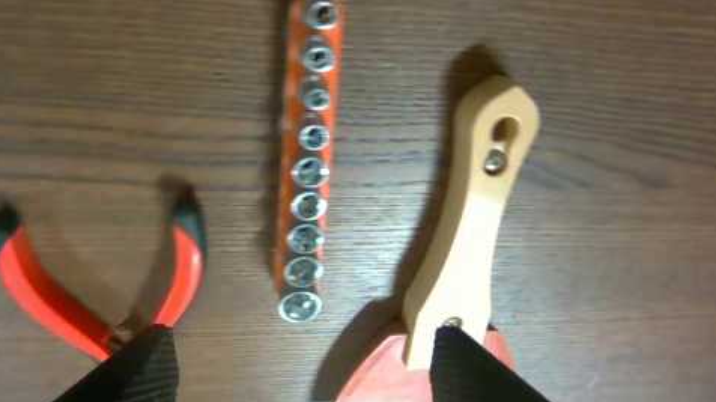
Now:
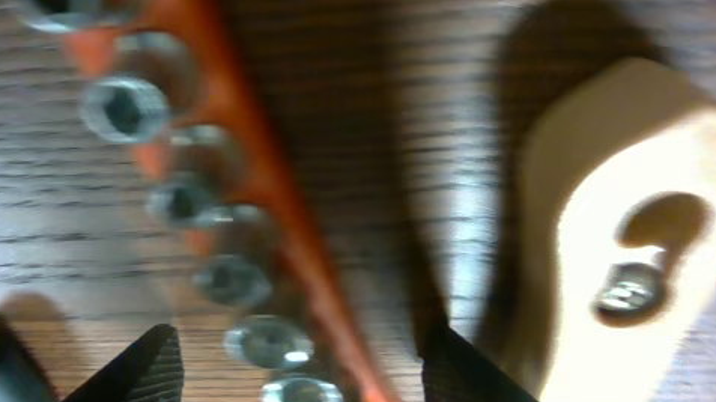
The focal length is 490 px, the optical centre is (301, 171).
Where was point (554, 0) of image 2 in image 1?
[469, 50]
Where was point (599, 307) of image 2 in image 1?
[484, 168]
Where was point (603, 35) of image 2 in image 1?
[485, 65]
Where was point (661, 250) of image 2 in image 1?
[504, 143]
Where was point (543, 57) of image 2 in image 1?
[464, 71]
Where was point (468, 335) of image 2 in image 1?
[425, 204]
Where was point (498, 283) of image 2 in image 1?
[440, 174]
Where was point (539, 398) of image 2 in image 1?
[460, 217]
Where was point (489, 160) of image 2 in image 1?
[441, 112]
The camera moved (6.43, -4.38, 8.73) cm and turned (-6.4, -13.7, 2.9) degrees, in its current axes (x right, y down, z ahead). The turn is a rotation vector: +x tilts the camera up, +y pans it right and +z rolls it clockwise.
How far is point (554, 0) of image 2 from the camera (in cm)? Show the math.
Match in image 1: (469, 50)
Lens distortion: small
With the camera's turn undone = (469, 50) rotated by (6.4, 13.7, -2.9) degrees = (616, -43)
Parallax in x = 616 - 554 = 62 px
Pixels from centre = 616 - 301 = 315 px
Depth = (focal length * move right - pixels from centre * move ahead) / parallax = (490 * 6.43 - 315 * 8.73) / 62 = (3150.7 - 2749.95) / 62 = 400.75 / 62 = 6.5 cm
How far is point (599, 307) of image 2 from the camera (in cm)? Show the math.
Match in image 1: (484, 168)
Lens distortion: small
With the camera's turn undone = (484, 168) rotated by (6.4, 13.7, -2.9) degrees = (634, 95)
Parallax in y = 95 - 307 = -212 px
Pixels from centre = 95 - 171 = -76 px
Depth = (focal length * move down - pixels from centre * move ahead) / parallax = (490 * (-4.38) - (-76) * 8.73) / (-212) = (-2146.2 - (-663.48)) / (-212) = -1482.72 / (-212) = 7.0 cm
